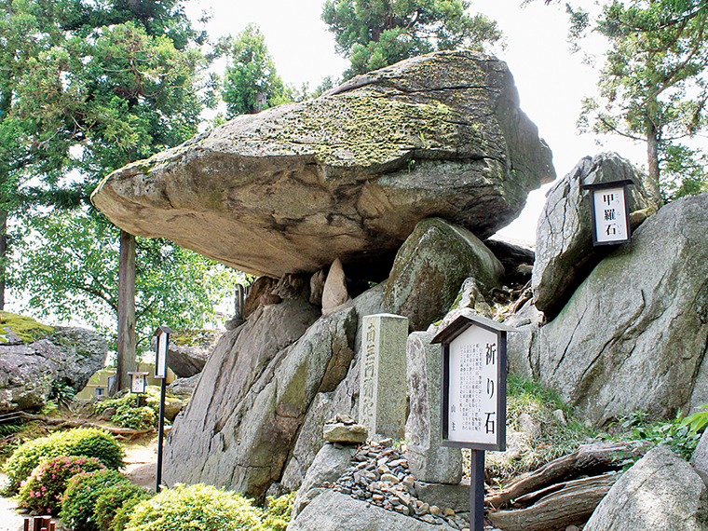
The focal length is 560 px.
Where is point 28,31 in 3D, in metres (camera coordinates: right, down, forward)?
(-10.60, -7.63, 18.08)

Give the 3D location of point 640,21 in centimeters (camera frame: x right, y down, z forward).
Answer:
(460, -391, 892)

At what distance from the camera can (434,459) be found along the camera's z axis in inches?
190

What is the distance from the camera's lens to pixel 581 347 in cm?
624

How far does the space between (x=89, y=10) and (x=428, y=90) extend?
618 inches

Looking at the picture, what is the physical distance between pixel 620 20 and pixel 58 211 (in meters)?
19.0

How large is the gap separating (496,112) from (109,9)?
53.4ft

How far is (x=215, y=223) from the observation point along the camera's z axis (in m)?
10.4

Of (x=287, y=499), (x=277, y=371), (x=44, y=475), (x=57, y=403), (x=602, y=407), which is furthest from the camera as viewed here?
(x=57, y=403)

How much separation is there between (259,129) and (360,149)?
5.69 ft

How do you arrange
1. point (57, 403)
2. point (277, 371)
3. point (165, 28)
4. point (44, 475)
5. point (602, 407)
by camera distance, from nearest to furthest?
point (602, 407) → point (44, 475) → point (277, 371) → point (57, 403) → point (165, 28)

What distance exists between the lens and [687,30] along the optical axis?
9.16 metres

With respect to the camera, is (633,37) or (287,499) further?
(633,37)

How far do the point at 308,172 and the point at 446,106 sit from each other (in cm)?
272

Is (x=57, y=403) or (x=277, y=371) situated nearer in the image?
(x=277, y=371)

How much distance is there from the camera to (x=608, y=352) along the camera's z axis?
600 cm

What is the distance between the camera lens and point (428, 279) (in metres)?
8.75

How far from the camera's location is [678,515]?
2.93 m

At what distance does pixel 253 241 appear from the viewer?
36.3 ft

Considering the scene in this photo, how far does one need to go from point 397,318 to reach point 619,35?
7.07 m

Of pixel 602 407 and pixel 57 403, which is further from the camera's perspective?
pixel 57 403

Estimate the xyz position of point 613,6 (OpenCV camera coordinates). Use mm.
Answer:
(4628, -4628, 9906)

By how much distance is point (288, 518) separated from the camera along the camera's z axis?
661cm
